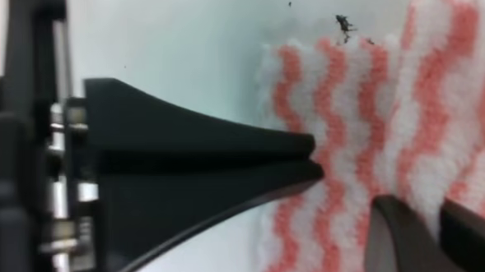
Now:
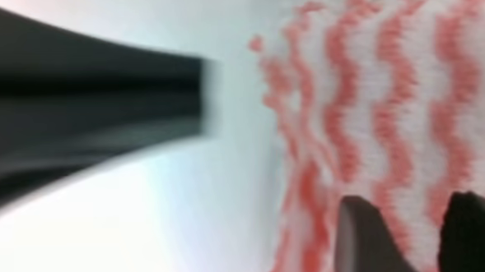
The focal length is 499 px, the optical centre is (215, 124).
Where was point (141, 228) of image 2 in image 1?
hidden
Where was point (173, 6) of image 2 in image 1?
[167, 43]
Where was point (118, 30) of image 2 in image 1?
[118, 64]
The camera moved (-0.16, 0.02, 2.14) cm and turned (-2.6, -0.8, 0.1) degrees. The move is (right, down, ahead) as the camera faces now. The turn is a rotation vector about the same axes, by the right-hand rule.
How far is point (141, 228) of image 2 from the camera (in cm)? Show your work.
Match in image 1: hidden, so can't triangulate
Depth by eye ≈ 19.0 cm
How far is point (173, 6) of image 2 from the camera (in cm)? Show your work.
Match in image 1: (167, 43)
Lens distortion: small
Corrected for the turn = (167, 43) rotated by (2.6, 0.8, -0.1) degrees = (173, 20)
Disparity in y = 20 - 6 = 14 px
Pixels from centre = 20 - 124 = -104 px
Depth = (focal length * move down - pixels from centre * move ahead) / disparity = (499 * 0.02 - (-104) * 2.14) / 14 = (9.98 - (-222.56)) / 14 = 232.54 / 14 = 16.6 cm
